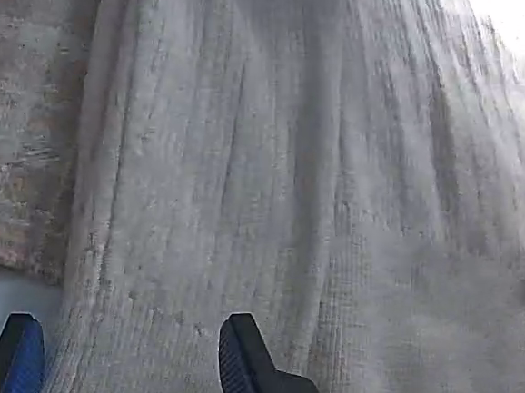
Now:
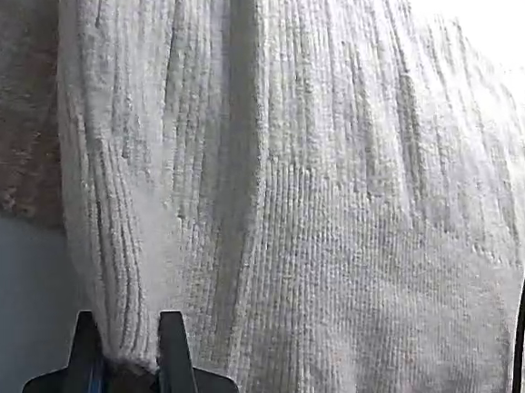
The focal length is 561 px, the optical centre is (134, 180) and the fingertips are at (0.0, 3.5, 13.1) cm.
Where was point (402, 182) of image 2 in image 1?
[436, 210]
